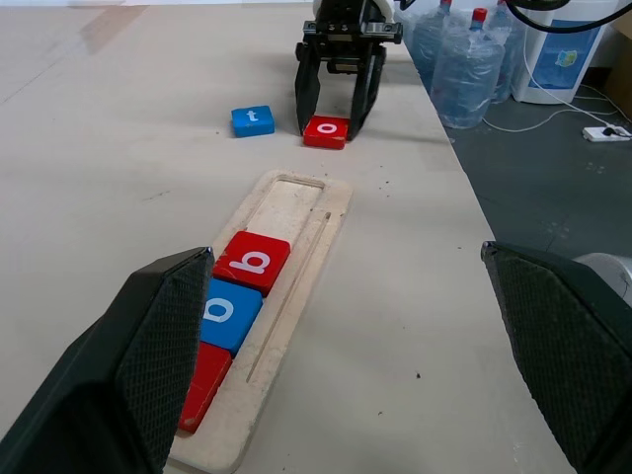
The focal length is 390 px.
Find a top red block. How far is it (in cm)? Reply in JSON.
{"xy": [251, 262], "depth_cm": 17.6}
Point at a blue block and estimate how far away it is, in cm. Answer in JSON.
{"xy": [233, 305], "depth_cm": 15.9}
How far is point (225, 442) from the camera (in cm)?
12.4
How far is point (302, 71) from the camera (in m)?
0.283
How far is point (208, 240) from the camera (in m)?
0.201
